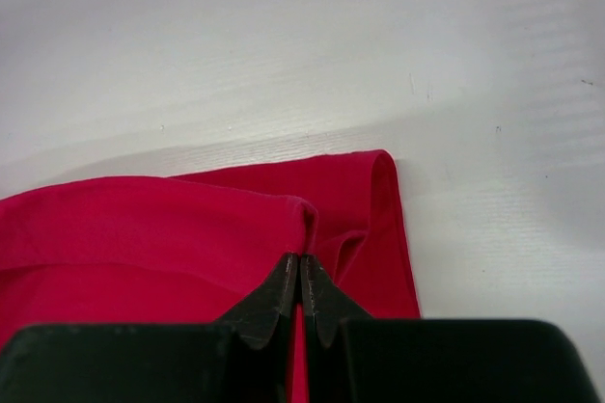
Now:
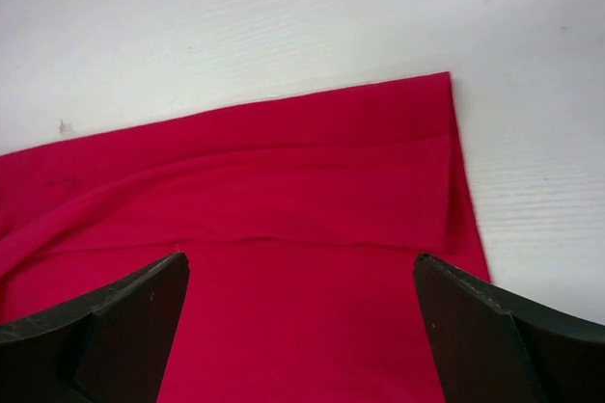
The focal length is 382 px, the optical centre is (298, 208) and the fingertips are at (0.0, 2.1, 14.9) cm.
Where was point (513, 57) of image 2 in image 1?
[451, 149]
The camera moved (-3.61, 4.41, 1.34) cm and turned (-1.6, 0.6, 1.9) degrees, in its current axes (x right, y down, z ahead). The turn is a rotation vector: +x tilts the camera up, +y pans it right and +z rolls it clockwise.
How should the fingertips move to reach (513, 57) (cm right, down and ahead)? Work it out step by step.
Match in image 1: (451, 149)
Lens distortion: small
With the camera's turn undone = (451, 149) rotated by (1.6, -0.6, -1.9) degrees = (445, 133)
Disparity in y = 133 − 57 = 76 px
Pixels from centre = 133 − 208 = -75 px
Depth = (focal length × move down − pixels from centre × move ahead) ÷ disparity = (382 × 4.41 − (-75) × 1.34) ÷ 76 = (1684.62 − (-100.5)) ÷ 76 = 1785.12 ÷ 76 = 23.5 cm
Right of the camera ≈ 13.5 cm
Down from the camera ≈ -9.4 cm
From the fingertips = (right, down, depth) − fingertips = (13.5, -9.4, 23.5) − (0.0, 2.1, 14.9) = (13.5, -11.5, 8.6) cm
Between the fingers? no
